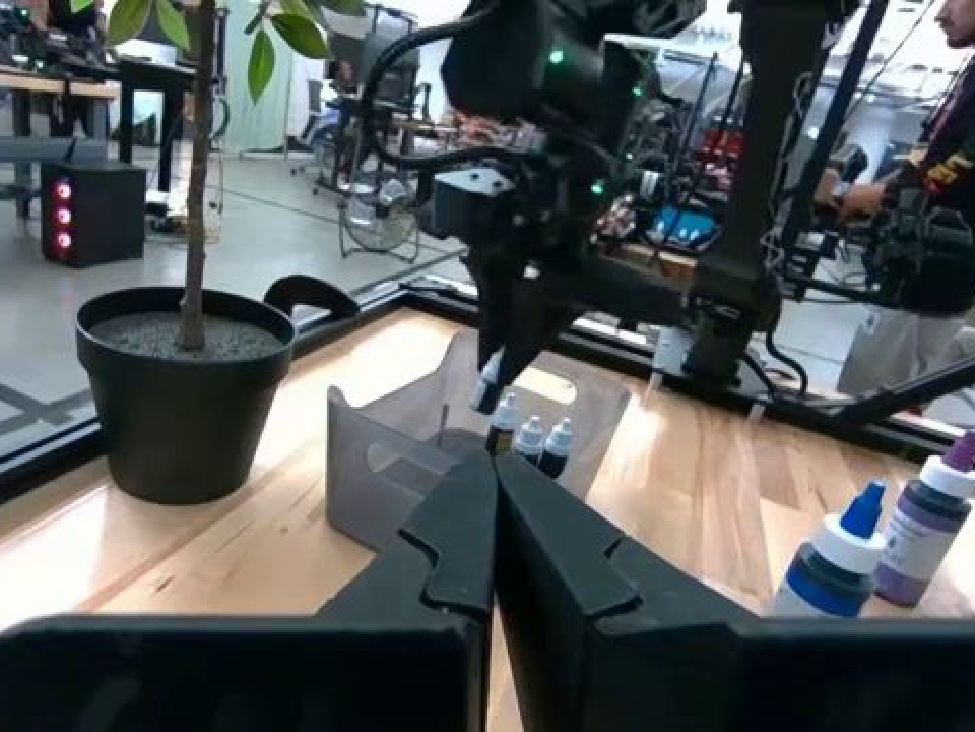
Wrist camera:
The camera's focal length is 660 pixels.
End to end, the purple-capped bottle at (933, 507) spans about 12 centimeters.
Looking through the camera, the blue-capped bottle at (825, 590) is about 31 centimeters away.
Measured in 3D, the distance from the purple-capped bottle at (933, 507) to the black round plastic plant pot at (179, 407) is 45 centimeters.
